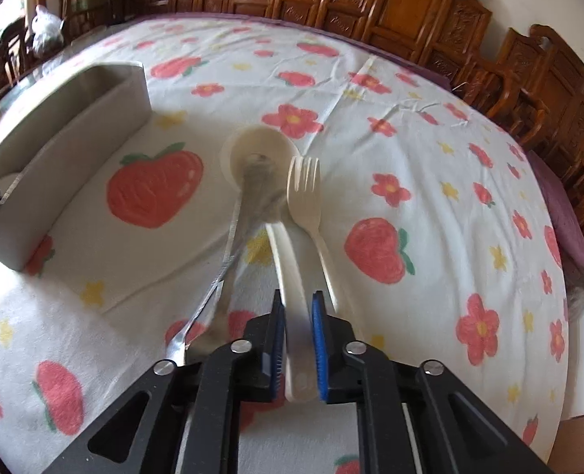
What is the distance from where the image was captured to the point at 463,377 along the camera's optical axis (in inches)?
4.84

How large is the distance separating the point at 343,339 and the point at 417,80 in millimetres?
497

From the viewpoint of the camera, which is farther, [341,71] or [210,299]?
[341,71]

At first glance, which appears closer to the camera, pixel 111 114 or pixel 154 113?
pixel 111 114

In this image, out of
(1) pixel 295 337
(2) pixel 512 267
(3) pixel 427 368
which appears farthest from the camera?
(2) pixel 512 267

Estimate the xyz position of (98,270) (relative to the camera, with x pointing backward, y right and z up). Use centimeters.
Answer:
(-12.3, -12.3, -2.1)

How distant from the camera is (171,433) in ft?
0.15

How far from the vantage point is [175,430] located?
0.157 feet

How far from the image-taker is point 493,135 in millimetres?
336

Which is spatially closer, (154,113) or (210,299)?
(210,299)

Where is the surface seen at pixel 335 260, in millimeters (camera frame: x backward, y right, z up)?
(-154, 27, -14)

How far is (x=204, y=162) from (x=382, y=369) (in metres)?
0.18

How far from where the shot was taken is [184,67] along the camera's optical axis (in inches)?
10.24

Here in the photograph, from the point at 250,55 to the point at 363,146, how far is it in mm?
241

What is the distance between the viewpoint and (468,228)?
0.19m

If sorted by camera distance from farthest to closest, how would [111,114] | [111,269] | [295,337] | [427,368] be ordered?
[111,114]
[111,269]
[295,337]
[427,368]

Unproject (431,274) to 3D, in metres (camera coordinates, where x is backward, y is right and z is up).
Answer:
(-0.159, 0.100, -0.027)

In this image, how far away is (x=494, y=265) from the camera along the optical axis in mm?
175

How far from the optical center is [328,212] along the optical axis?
0.562 feet

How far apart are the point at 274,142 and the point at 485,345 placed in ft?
0.73

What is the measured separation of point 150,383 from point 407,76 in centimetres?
53.7

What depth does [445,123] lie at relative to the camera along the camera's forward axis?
0.29 m

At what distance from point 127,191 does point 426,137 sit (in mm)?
312
